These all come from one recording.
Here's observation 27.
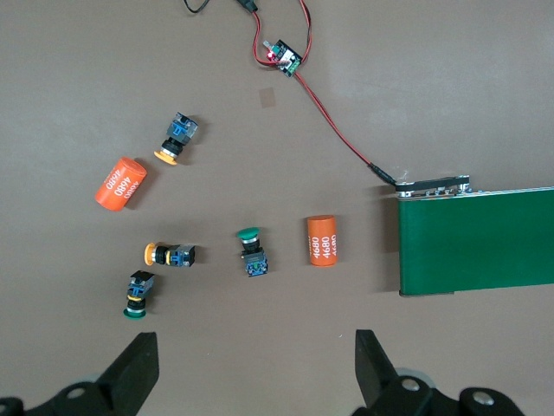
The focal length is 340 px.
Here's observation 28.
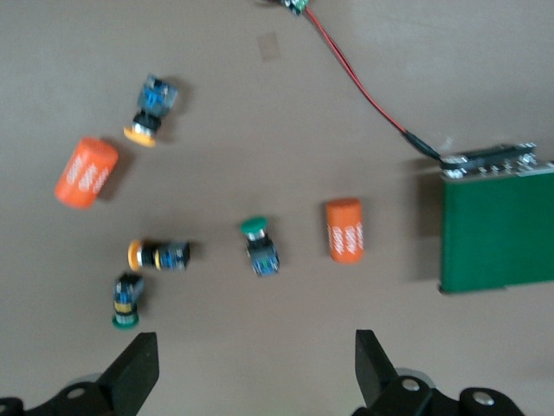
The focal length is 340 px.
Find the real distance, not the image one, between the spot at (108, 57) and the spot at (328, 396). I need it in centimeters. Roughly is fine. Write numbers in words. sixty-two centimetres
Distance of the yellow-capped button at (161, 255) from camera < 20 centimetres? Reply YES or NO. NO
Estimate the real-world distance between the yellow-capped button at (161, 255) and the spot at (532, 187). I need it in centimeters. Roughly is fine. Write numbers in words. forty-seven centimetres
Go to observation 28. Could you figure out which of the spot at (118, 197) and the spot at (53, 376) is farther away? the spot at (53, 376)
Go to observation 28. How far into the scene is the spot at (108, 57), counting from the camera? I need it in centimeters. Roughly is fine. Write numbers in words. forty-one centimetres
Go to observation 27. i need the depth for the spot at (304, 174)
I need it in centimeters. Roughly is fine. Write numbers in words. fifty-six centimetres
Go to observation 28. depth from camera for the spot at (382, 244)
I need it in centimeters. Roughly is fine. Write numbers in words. forty-nine centimetres
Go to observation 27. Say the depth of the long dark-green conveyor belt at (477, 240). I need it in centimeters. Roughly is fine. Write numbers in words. fifty-one centimetres
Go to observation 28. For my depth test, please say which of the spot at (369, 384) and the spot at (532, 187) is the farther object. the spot at (532, 187)
